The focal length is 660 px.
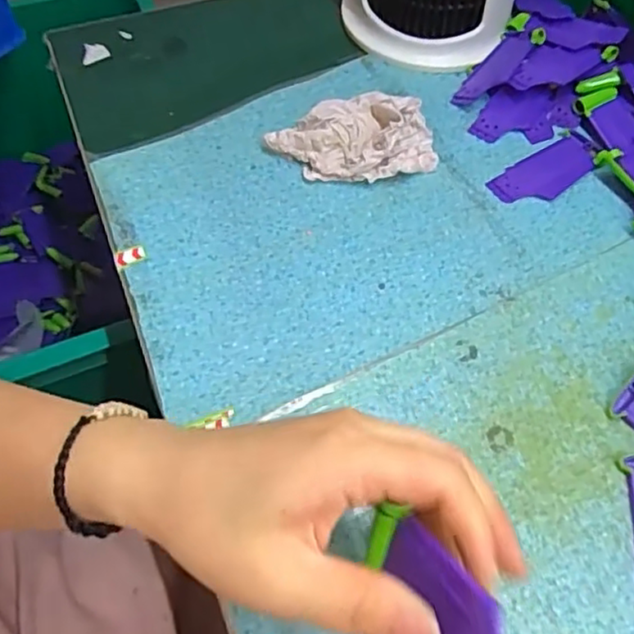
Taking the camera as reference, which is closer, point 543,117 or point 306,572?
point 306,572

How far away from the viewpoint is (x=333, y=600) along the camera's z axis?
23.1cm

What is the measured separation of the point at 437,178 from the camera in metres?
0.44

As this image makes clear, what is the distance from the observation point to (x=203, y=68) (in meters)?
0.50

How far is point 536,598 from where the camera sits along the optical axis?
314mm

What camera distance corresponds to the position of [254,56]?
50.6 cm

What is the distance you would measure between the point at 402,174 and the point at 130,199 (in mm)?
180

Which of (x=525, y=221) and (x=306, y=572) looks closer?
(x=306, y=572)

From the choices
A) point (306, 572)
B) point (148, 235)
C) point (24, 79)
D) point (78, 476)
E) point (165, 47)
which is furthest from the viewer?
point (24, 79)

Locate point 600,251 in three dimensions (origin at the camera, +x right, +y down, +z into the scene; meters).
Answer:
(0.182, -0.043, 0.406)

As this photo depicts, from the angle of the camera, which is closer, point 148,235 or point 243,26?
point 148,235

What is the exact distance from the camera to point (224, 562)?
236 mm

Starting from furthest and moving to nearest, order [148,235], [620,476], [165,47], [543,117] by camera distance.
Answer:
[165,47], [543,117], [148,235], [620,476]

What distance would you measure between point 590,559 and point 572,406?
7.4 centimetres

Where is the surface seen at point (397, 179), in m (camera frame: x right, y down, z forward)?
(0.055, -0.095, 0.434)

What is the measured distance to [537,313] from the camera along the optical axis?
385mm

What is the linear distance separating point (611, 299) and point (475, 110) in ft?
0.57

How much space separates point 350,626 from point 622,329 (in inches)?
9.48

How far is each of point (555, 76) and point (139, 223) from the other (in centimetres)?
31.8

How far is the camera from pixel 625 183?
1.381ft

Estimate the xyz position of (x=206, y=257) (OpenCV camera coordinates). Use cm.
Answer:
(-6.7, -3.9, 40.7)

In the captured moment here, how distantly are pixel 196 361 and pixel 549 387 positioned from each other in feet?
0.64

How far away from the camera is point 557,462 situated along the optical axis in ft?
1.13
